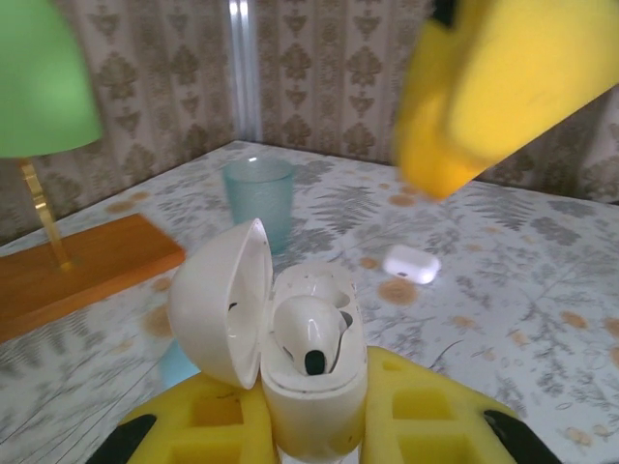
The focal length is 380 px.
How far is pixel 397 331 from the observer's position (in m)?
0.335

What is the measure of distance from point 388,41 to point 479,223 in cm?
36.2

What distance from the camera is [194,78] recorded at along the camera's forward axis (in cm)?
68.9

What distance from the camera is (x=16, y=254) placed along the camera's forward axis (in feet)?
1.320

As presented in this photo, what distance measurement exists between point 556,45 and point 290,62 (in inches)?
29.27

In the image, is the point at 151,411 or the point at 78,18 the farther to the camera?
the point at 78,18

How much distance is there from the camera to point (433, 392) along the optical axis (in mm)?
69

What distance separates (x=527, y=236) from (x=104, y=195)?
1.992 feet

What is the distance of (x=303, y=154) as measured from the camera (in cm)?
74.2

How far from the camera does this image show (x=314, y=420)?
0.064 metres

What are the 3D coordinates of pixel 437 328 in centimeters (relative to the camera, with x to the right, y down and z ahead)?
(11.2, 8.6, 33.8)

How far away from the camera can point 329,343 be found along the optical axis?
0.070m

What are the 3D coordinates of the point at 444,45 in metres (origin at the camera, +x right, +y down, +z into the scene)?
(0.044, -0.062, 0.124)

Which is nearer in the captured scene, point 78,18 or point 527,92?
point 527,92

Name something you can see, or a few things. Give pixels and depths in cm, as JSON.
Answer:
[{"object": "open case", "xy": [311, 398], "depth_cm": 6.1}]

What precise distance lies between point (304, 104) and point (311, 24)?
148 millimetres

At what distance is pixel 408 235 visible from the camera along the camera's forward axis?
47.8 cm

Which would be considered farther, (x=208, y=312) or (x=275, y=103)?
(x=275, y=103)
